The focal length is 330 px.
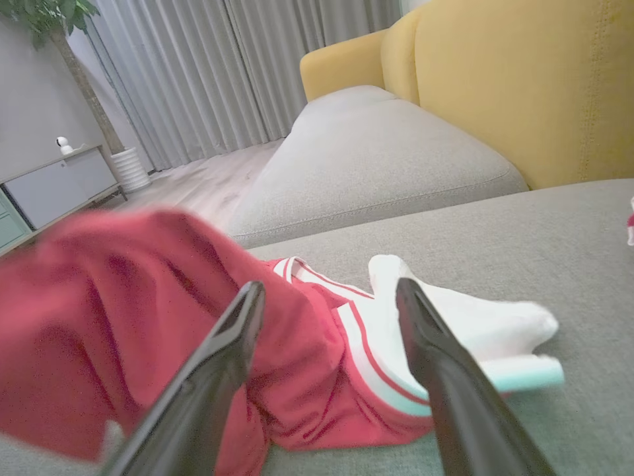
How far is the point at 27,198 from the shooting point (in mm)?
2024

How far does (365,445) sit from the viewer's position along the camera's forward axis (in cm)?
15.2

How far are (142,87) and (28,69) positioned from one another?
1.105 meters

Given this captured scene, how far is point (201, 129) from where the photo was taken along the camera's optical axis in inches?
145.40

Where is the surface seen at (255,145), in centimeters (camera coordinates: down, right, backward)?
(-101.2, -68.0, -371.8)

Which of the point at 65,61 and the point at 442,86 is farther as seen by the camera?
the point at 65,61

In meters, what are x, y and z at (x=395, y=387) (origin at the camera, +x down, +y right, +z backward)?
(0.070, 0.037, -0.146)

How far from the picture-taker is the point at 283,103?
3.521 m

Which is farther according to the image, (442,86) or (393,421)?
(442,86)

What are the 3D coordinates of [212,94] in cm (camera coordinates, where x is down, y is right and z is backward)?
(-148.9, -108.7, -353.6)

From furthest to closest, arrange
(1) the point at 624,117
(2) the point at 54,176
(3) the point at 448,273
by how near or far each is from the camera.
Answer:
(2) the point at 54,176, (1) the point at 624,117, (3) the point at 448,273

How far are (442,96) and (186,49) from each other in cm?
320.6

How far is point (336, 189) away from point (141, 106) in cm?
381.2

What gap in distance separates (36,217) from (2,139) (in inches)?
28.05

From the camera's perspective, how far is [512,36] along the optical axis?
0.549 m

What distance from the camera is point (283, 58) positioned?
3354 millimetres

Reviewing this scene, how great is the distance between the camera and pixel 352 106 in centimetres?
145.9

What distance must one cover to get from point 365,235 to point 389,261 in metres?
0.141

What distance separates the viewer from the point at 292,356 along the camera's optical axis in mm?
167

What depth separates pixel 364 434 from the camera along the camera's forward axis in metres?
0.154

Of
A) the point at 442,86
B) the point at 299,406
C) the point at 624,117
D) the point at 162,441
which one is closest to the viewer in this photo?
the point at 162,441

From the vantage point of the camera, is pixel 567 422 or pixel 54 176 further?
pixel 54 176

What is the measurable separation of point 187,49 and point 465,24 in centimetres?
336.5
